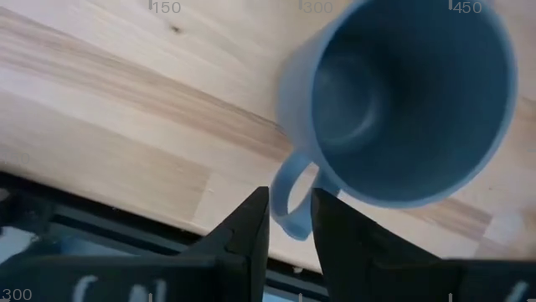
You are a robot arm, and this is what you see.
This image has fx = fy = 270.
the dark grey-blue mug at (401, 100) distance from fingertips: 0.11m
